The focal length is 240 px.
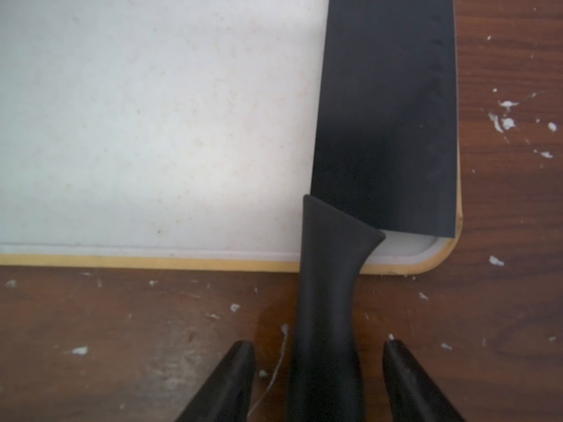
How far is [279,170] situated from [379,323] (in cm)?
8.1

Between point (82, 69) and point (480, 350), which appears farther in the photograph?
point (82, 69)

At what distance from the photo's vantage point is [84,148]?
0.123 metres

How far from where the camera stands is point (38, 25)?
13.2cm

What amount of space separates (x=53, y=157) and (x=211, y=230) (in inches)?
3.18

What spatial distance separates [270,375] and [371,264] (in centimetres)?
6.4

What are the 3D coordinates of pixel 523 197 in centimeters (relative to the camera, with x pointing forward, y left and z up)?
(10.7, -12.3, 0.7)

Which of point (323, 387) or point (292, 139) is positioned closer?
point (323, 387)

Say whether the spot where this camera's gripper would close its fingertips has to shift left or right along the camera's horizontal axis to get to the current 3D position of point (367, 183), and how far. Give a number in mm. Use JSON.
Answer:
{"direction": "right", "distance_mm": 30}

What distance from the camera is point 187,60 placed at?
12.5cm

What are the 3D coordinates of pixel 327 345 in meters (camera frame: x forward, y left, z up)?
(0.093, -0.019, -0.050)

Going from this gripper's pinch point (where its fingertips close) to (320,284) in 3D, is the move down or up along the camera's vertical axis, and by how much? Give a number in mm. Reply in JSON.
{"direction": "up", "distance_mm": 22}

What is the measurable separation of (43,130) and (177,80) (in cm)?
6.5

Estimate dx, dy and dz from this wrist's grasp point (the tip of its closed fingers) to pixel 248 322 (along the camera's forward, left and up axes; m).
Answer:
(0.015, 0.025, 0.004)

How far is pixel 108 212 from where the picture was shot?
0.385ft

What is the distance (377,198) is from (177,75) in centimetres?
11.4

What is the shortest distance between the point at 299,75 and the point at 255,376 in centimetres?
13.5

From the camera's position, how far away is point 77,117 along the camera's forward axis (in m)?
0.125

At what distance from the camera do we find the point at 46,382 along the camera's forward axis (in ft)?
0.366

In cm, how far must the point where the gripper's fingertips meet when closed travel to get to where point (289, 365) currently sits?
1.7

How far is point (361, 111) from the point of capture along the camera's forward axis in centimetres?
11.3

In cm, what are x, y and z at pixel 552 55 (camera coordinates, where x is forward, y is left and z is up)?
(11.6, -15.2, 8.2)

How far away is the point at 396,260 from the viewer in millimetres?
104

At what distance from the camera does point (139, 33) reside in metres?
0.128
